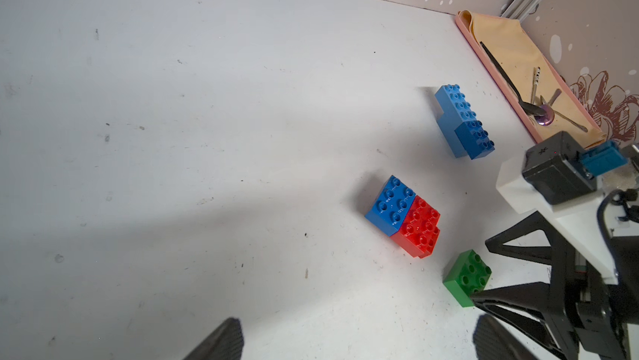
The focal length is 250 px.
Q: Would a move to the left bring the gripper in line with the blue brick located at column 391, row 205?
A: no
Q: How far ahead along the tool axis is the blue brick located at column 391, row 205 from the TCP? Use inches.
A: 6.0 in
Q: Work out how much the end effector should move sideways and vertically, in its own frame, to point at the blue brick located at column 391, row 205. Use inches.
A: right by 1.4 in and down by 1.7 in
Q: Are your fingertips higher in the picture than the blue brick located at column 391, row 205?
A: no
